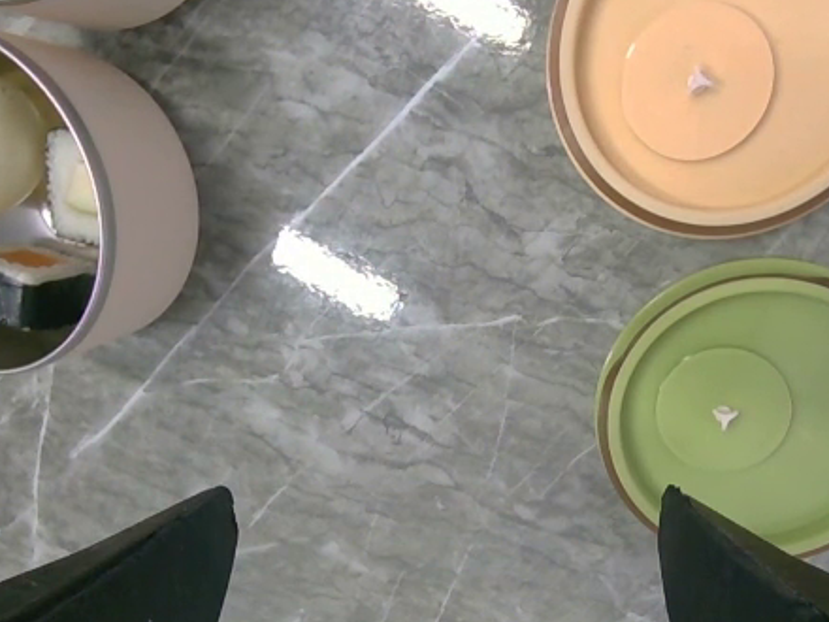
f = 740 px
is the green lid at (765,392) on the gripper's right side Yes.
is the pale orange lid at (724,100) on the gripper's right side Yes.
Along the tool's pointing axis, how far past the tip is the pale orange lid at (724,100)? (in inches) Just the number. 6
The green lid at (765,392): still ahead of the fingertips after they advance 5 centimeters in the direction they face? Yes.
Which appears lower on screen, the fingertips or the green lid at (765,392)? The fingertips.
